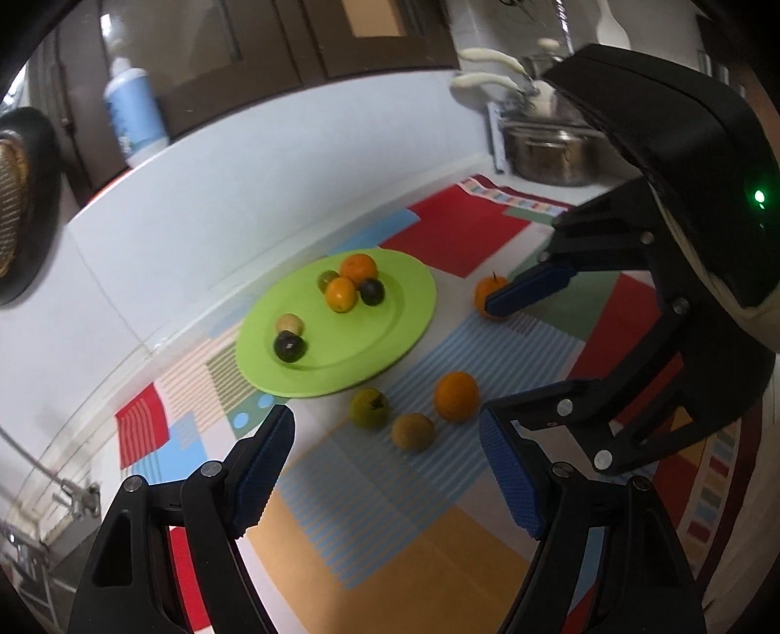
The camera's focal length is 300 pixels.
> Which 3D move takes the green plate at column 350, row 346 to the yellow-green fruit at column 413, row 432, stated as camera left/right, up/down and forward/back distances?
50 mm to the right, 49 mm down, 94 mm back
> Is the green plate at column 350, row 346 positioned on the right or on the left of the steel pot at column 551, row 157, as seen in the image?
left
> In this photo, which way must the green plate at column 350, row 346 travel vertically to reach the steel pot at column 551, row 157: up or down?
up
